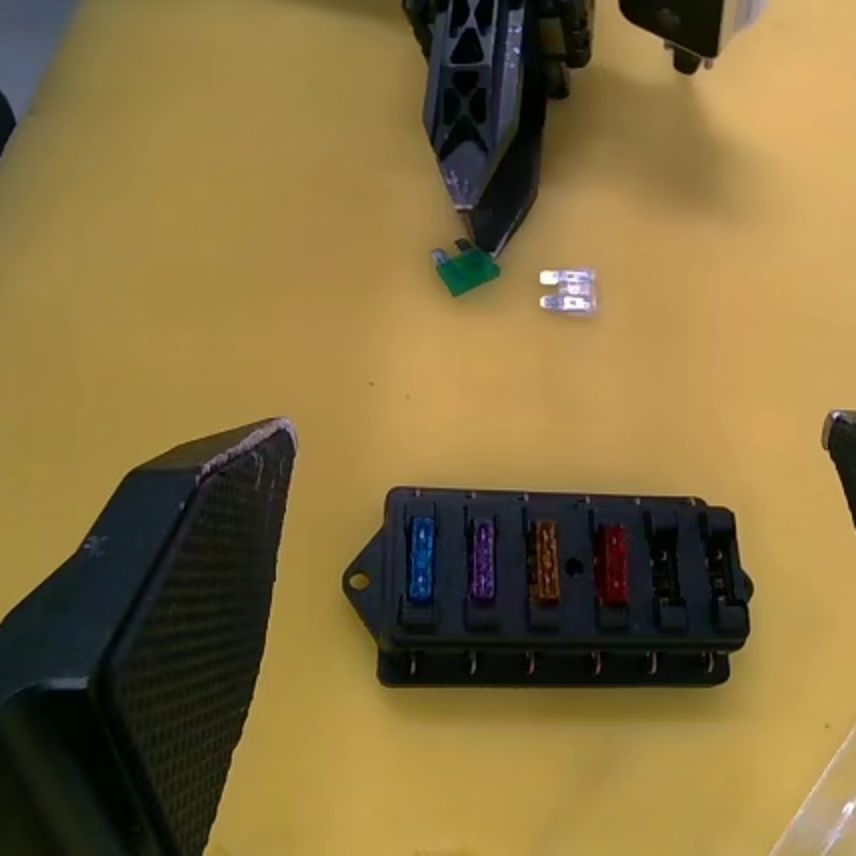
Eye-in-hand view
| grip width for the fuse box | 4.7 centimeters |
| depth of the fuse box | 18.9 centimeters |
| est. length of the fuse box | 10.2 centimeters |
